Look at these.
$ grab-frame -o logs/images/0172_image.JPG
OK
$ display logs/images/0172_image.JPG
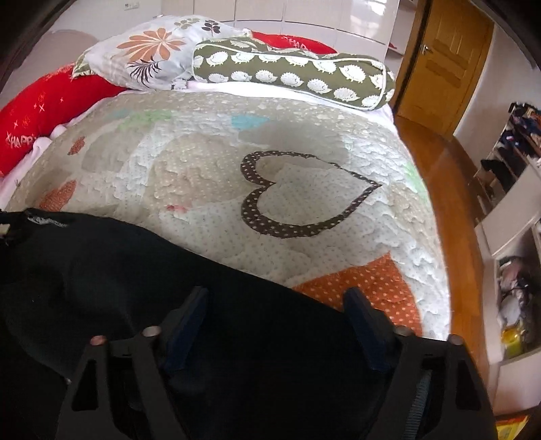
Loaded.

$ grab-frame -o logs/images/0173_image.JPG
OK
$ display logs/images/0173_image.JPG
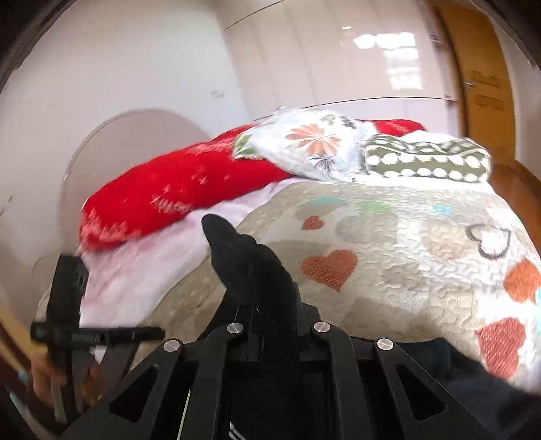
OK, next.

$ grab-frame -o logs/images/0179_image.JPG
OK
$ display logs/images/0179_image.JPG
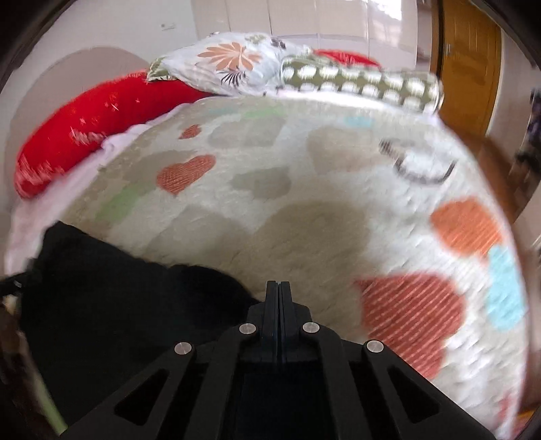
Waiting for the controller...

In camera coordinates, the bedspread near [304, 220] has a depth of 17.7 cm.
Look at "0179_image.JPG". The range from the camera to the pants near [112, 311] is 12.3 cm.
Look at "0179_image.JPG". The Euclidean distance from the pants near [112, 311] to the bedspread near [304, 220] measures 18.4 cm.
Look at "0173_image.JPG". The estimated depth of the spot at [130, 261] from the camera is 56.0 cm.
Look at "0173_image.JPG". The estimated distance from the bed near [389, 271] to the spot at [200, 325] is 30.5 cm.
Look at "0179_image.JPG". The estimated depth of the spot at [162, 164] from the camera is 28.9 cm.
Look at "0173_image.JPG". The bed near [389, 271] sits 28.0 cm from the camera.
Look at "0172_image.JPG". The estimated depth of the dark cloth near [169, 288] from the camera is 11.4 cm.
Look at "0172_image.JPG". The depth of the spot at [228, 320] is 10.6 cm.
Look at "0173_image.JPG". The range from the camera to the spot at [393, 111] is 146.9 cm.
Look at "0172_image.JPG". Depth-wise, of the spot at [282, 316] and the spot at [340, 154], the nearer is the spot at [282, 316].
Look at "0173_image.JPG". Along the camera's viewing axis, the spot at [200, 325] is 29.1 cm out.
